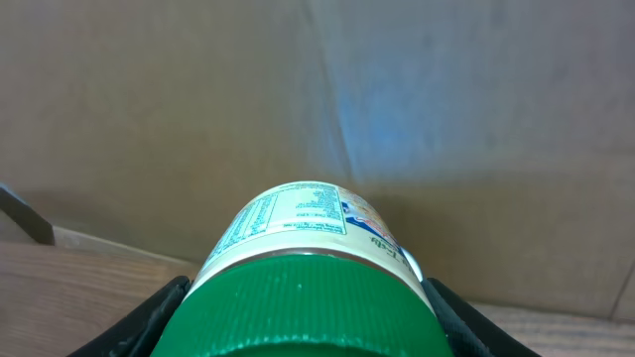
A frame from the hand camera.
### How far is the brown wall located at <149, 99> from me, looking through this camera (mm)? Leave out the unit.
220

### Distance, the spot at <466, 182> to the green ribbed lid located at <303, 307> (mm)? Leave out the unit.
145

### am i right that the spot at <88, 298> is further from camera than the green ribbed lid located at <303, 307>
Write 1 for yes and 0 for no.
1

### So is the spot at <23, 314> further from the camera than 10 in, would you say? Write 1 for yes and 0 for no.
1

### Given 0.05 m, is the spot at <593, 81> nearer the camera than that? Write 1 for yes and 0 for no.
0

